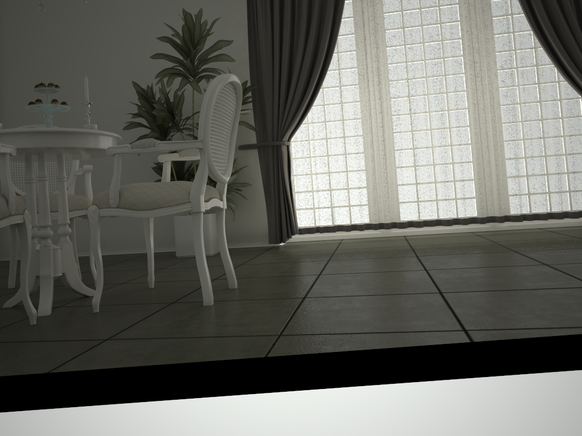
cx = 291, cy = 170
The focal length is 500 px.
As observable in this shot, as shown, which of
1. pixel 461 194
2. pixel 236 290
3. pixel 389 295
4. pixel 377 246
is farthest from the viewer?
pixel 461 194

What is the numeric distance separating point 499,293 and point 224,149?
1.41m

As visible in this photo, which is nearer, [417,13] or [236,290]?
[236,290]

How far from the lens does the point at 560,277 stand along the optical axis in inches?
89.8

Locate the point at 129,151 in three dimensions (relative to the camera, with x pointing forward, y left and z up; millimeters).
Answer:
(2211, 710, 85)

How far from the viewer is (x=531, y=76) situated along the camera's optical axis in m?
4.35

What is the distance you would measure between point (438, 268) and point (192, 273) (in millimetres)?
1526

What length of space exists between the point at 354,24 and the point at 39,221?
3295 mm

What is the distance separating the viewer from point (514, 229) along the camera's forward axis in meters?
4.62

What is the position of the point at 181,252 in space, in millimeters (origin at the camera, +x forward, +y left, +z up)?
(4274, 932, -702)

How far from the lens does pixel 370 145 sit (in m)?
4.55

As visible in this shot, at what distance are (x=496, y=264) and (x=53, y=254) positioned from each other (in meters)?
2.31

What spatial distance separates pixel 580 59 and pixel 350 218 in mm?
2304

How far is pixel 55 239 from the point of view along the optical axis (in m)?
5.11

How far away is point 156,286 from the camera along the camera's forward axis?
283 centimetres

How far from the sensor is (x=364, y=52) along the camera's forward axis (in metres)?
4.59

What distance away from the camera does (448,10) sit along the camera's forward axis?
4.47m

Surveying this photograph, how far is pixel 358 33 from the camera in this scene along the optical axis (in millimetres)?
4644

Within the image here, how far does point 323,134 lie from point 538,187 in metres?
1.92

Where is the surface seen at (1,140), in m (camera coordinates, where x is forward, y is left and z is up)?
(2.18, 1.26, 0.13)

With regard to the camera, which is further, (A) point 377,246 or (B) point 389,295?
(A) point 377,246

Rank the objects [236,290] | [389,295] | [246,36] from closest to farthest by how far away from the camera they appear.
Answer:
[389,295] < [236,290] < [246,36]

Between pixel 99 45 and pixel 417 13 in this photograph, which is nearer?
pixel 417 13
